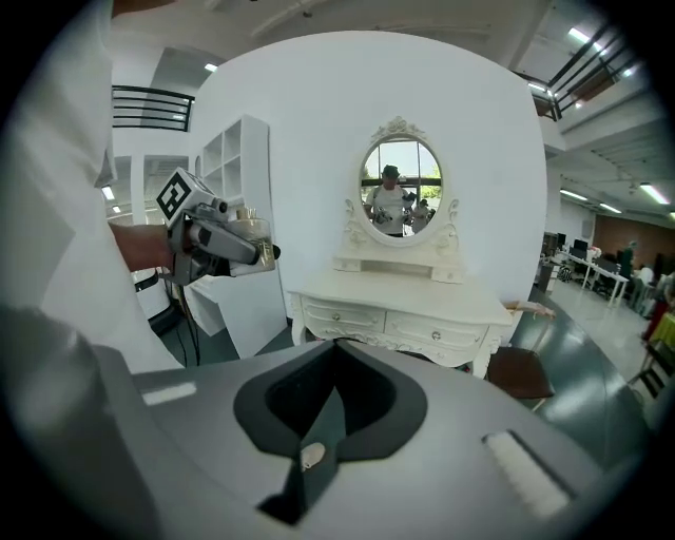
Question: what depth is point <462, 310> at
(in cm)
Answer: 50.4 cm

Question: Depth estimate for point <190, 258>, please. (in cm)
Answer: 17.5 cm

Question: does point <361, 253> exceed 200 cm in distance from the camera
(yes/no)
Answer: no

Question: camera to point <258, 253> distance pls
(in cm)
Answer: 18.4 cm

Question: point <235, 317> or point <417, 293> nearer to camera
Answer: point <417, 293>

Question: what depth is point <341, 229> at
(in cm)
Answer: 104.4 cm

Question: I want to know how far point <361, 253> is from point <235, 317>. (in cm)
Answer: 103.9 cm

